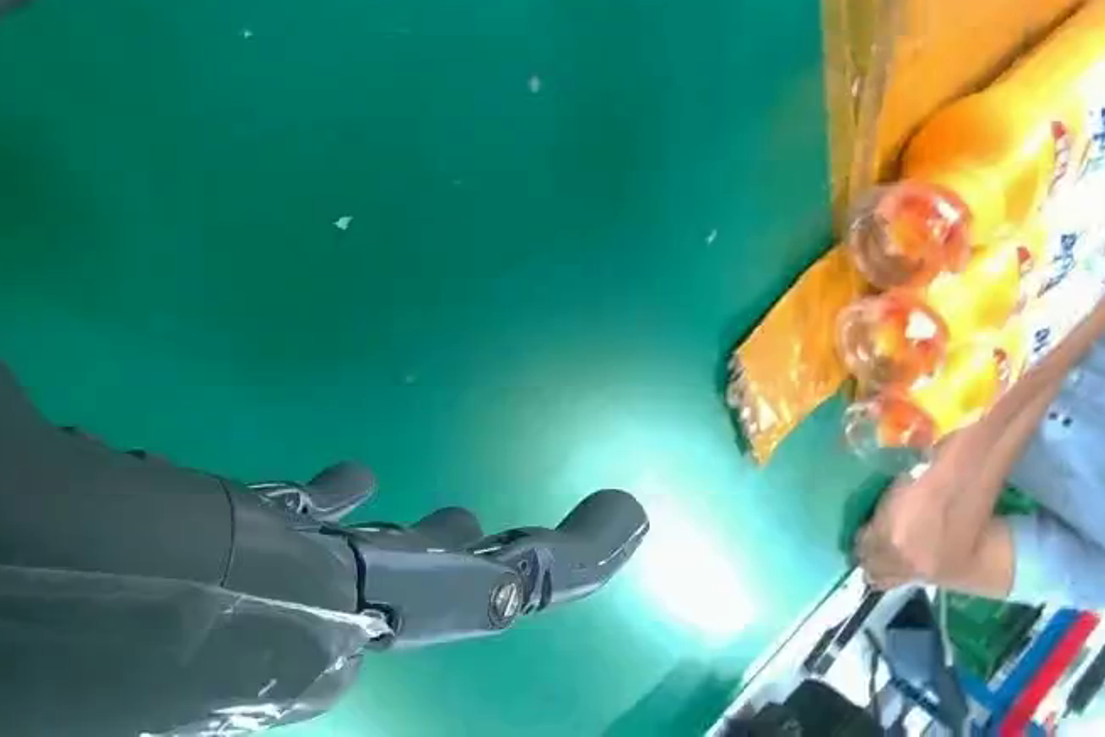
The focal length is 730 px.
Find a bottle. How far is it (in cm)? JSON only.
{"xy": [1019, 137], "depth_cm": 37.6}
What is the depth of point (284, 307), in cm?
24.4
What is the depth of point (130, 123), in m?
0.192
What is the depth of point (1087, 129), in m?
0.397
